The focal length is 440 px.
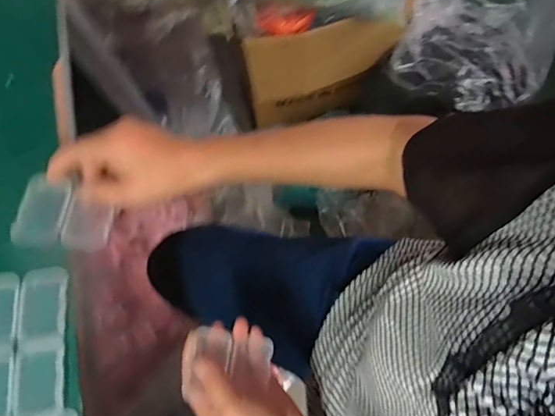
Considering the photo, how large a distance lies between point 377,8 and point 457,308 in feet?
2.236

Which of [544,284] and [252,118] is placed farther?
[252,118]

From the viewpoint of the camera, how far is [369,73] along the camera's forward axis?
1019mm

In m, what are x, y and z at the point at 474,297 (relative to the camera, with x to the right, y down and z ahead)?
(0.120, 0.054, 0.265)

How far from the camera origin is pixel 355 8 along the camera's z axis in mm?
797

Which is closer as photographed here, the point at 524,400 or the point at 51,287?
the point at 524,400

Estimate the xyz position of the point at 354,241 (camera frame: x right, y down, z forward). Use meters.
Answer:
(0.103, 0.042, 0.580)

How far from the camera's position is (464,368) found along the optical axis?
0.242 meters

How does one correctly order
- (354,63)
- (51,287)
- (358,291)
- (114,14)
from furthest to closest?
(354,63) > (114,14) > (358,291) > (51,287)

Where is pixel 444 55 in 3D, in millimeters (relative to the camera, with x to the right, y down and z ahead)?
(377, -345, 940)

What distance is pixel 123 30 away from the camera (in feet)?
2.353

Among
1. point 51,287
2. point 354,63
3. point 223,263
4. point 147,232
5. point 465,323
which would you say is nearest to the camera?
point 465,323

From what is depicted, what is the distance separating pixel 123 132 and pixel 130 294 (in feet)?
2.253

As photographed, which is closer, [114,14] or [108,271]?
[114,14]

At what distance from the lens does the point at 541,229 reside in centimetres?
21.8

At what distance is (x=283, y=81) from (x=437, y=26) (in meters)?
0.375

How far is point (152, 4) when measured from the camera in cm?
65.1

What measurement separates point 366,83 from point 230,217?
46.9cm

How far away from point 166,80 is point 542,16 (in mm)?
888

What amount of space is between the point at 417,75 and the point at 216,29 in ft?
1.439

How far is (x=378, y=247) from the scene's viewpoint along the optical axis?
1.914 ft

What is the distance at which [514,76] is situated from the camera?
3.048 ft

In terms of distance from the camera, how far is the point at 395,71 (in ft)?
3.078
